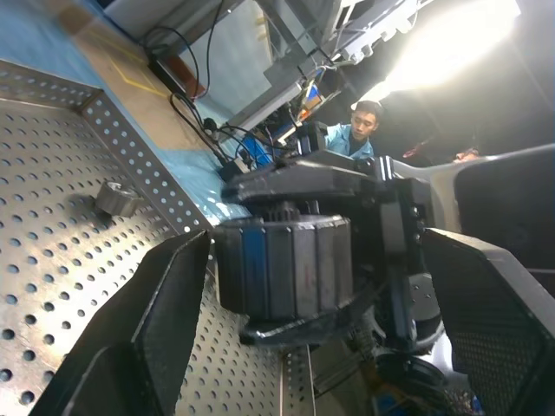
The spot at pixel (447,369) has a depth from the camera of 325 mm.
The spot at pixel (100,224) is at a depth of 285 mm.
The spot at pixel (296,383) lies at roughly 375 mm from the camera.
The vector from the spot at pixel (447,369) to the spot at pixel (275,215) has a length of 325 mm.
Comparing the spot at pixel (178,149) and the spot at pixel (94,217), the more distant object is the spot at pixel (178,149).
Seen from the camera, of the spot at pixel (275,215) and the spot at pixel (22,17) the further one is the spot at pixel (22,17).
